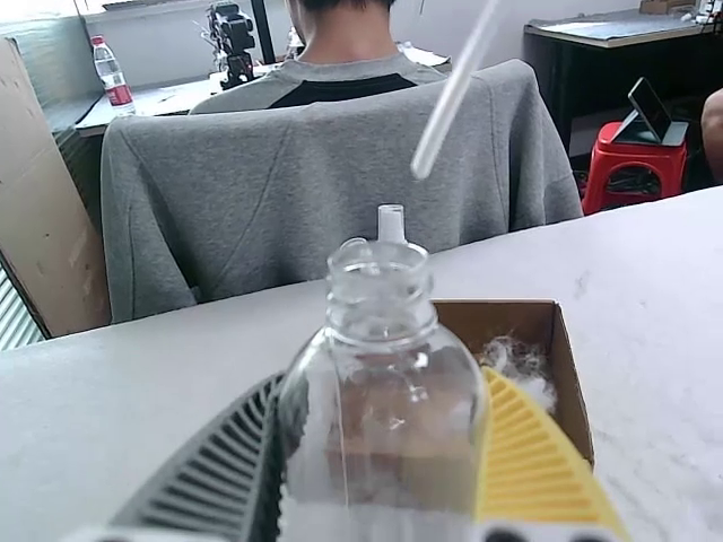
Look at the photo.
Camera distance of the spot at pixel <477, 311>?
[A] 2.94 m
[B] 0.43 m
[C] 1.54 m
[D] 0.81 m

[B]

From where the camera stands, is the brown cardboard box located at <568, 377> or the spot at pixel <514, 464> closer?
[A] the brown cardboard box located at <568, 377>
[B] the spot at pixel <514, 464>

[B]

If I'm looking through this camera, how far away is the spot at pixel <611, 337>?
[A] 0.44 m
[B] 0.12 m
[C] 0.23 m

[A]

I want to know how far the spot at pixel <177, 250> is from the camera.
[A] 0.29 m
[B] 0.58 m
[C] 1.15 m

[B]

Compared with the spot at pixel <241, 298>, is the spot at pixel <556, 506> farther from the camera?
[A] Yes
[B] No

[B]

depth from camera for the spot at pixel <459, 169>
[A] 0.38 m
[B] 0.25 m
[C] 0.58 m

[C]

Distance between the brown cardboard box located at <568, 377> and the spot at pixel <459, 169> please
[A] 0.16 m
[B] 0.30 m

[B]

Find the real distance, not the image one, between the spot at pixel <177, 250> and the spot at pixel <241, 298>.
[A] 0.01 m
[B] 0.09 m
[C] 0.02 m
[D] 0.04 m

[B]

